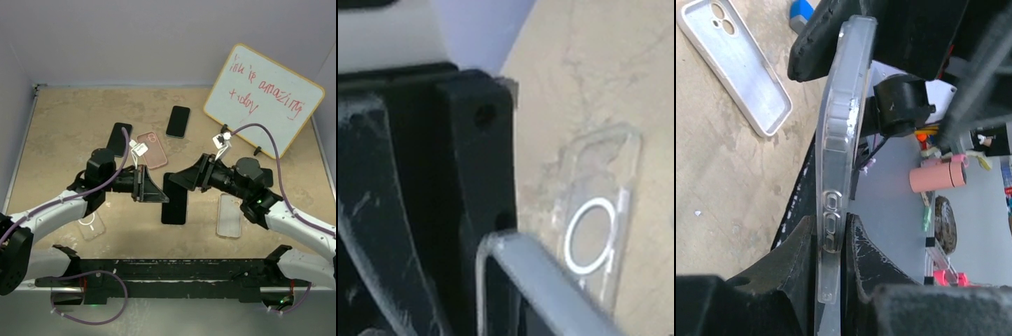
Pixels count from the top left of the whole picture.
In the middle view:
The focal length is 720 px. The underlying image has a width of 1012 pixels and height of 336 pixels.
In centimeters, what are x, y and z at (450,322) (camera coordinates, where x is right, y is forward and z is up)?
(-1.5, 19.7, -4.3)

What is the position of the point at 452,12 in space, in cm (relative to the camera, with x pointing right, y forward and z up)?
(-5.0, 71.7, 14.6)

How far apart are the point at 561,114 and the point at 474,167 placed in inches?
15.22

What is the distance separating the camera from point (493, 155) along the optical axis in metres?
0.212

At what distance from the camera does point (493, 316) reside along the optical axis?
169 mm

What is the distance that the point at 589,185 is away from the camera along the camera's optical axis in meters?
0.518

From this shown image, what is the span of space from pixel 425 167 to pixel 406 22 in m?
0.043

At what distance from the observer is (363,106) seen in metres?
0.193

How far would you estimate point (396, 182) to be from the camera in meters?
0.197

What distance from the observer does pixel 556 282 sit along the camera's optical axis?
13.3 centimetres

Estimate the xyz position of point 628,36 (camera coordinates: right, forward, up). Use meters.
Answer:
(0.092, 0.546, 0.095)

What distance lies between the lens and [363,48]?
0.213 m

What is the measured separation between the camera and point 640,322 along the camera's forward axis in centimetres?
42.1

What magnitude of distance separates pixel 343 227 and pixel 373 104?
3.3 cm

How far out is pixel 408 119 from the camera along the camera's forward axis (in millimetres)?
205
